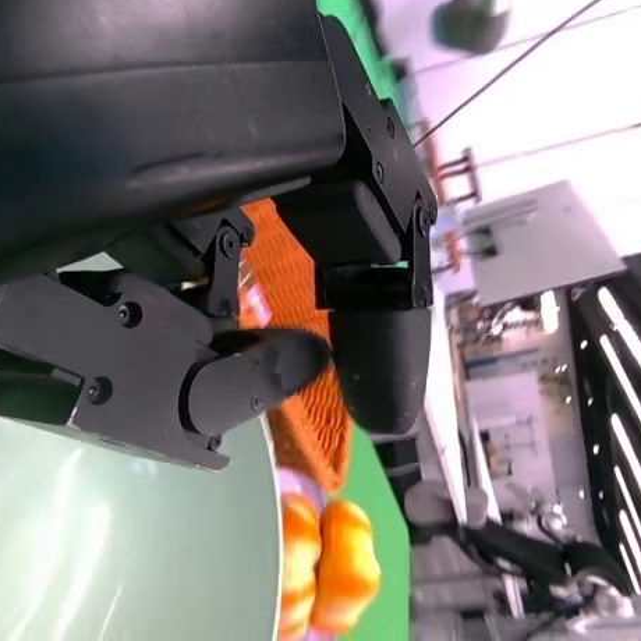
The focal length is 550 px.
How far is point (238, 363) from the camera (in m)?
0.112
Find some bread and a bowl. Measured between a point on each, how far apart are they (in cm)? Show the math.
Bread: pixel (328, 565), depth ≈ 41.8 cm
Bowl: pixel (71, 531), depth ≈ 25.5 cm
Gap in the image plane ≈ 14.5 cm
Depth gap = 41.8 − 25.5 = 16.3 cm
Straight-line distance = √(gap in the image plane² + depth gap²) = √(14.5² + 16.3²) = 21.8 cm
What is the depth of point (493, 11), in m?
1.330
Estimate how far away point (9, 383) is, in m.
0.082
